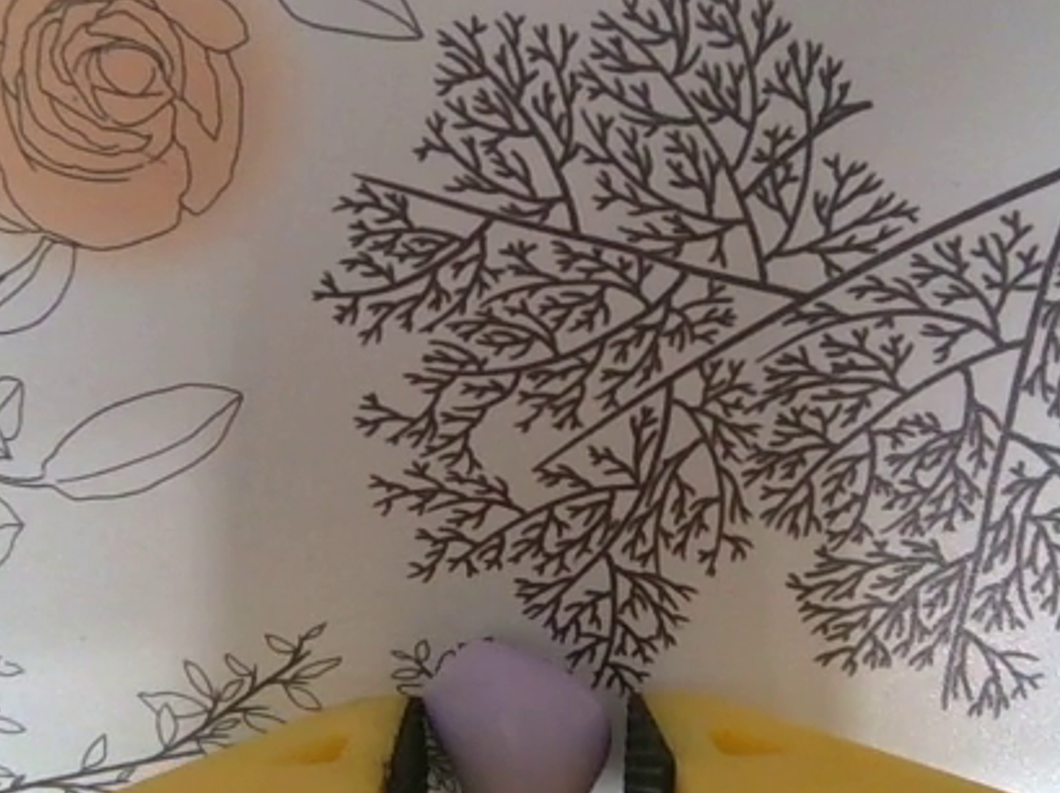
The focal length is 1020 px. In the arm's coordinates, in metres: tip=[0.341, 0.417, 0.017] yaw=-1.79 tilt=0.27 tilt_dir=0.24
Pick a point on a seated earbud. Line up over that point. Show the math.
Seated earbud: at (522, 732)
Spot straight below the gripper: (528, 739)
Error right in the picture ≈ 0.000 m
Error up in the picture ≈ 0.004 m
Picture right, in the arm's axes = (cos(yaw), sin(yaw)) = (cos(-1.79), sin(-1.79)) = (-0.217, -0.976)
Picture up, in the arm's axes = (-sin(yaw), cos(yaw)) = (0.976, -0.217)
Move = error right × picture right + error up × picture up = 0.000 × (-0.217, -0.976) + 0.004 × (0.976, -0.217) = (0.004, -0.001) m
Target = tip + move = (0.341, 0.417) + (0.004, -0.001) = (0.345, 0.416) m
Length of the move = √(0.004² + (-0.001)²) = 0.004 m
Lined up before moving (within 0.02 m)? 0.004 < 0.02, so yes
